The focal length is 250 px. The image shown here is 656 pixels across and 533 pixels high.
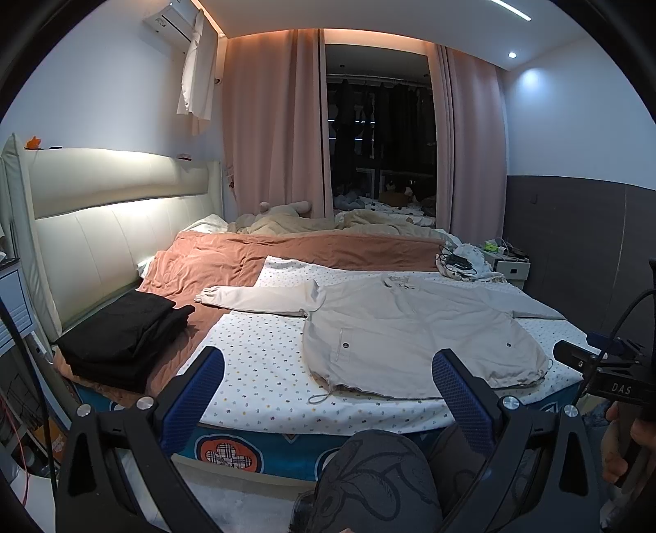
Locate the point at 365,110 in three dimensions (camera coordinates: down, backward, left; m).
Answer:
(-1.729, -2.198, -0.411)

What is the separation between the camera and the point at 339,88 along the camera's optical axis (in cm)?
204.8

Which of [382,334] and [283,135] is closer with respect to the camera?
[382,334]

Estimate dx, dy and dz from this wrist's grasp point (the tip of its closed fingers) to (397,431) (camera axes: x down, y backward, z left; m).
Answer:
(0.253, -0.266, -0.134)

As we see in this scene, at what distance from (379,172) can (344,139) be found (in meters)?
0.603

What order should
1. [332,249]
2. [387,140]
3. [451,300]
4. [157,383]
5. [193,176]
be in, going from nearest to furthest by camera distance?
1. [157,383]
2. [451,300]
3. [332,249]
4. [193,176]
5. [387,140]

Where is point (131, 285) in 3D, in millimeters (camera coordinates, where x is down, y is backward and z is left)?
(38, -902, 879)

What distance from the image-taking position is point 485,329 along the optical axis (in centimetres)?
65.5

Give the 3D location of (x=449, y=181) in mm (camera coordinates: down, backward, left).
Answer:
(-792, -1793, -1016)

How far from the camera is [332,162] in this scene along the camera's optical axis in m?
2.343

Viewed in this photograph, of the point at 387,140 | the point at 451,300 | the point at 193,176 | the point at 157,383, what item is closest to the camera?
the point at 157,383

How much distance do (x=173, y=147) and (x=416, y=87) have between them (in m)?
2.341

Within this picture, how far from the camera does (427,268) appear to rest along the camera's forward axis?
1.268 meters

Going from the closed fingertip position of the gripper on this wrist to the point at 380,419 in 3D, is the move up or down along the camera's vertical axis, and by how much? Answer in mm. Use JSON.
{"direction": "down", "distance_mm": 224}

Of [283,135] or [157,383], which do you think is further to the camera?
[283,135]

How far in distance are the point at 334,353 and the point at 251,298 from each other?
1.431 feet

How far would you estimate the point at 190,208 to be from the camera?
58.48 inches

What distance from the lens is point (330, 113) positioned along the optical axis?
219.0cm

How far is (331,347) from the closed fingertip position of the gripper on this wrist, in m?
0.497

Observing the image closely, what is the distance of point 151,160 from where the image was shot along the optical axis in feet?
3.375

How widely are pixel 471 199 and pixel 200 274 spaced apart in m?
2.071

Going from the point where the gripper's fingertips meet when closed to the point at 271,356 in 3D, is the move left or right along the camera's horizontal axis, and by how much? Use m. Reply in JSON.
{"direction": "left", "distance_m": 0.128}

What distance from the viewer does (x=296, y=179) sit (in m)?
1.896

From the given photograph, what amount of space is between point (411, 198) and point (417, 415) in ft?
8.458

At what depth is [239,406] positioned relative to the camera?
1.324 feet

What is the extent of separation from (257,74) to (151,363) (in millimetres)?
2164

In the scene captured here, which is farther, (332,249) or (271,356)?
(332,249)
